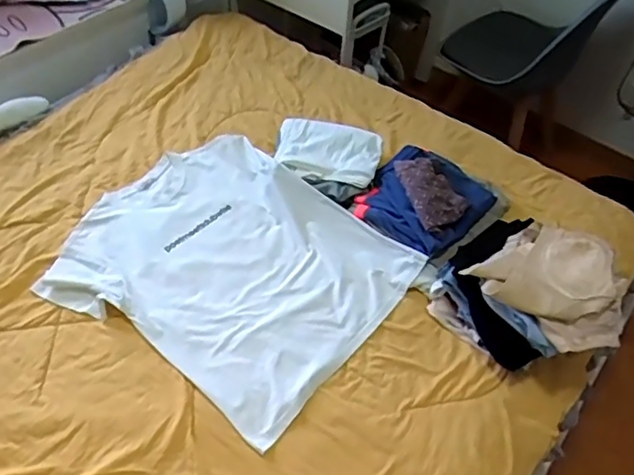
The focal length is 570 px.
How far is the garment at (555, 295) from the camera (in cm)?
108.2
